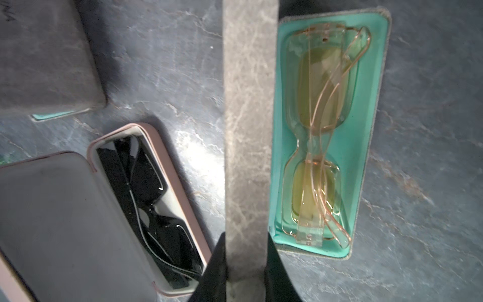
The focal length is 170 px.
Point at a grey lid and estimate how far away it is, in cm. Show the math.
Pixel: (250, 118)
Endpoints: (225, 150), (271, 151)
Span in pixels = √((271 - 225)² + (151 - 150)²) = 46 px
Physical span ≈ 1.6 cm
Distance from the camera = focal length · physical span / span in pixels = 170 · 1.6 / 46 = 5.9 cm
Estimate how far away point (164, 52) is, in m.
0.135
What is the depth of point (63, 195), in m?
0.125
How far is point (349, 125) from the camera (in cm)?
12.5
